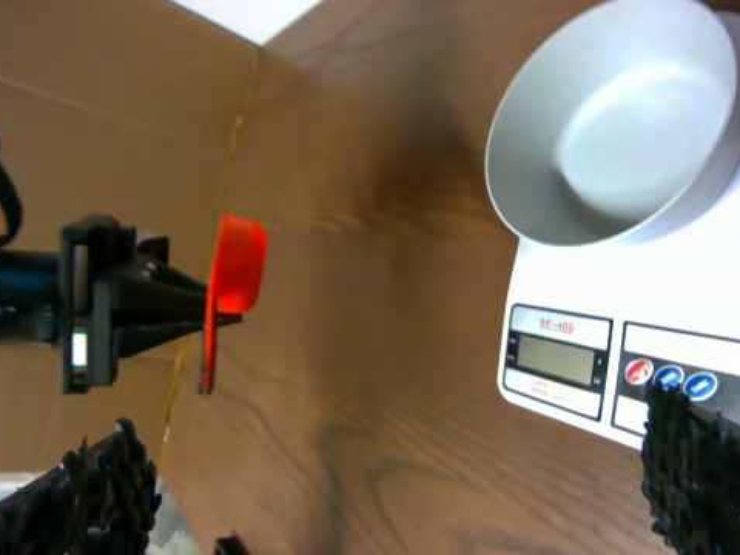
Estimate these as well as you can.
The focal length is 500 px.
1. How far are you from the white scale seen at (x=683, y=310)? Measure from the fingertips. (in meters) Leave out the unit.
0.204
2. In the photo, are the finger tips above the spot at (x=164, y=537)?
yes
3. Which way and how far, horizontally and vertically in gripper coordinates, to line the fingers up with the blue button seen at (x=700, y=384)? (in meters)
right by 0.146; down by 0.069
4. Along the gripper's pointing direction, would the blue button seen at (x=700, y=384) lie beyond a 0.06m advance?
yes
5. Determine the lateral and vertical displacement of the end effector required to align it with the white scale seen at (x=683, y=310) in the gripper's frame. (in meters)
right by 0.144; down by 0.042
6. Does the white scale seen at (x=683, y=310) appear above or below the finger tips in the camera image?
above
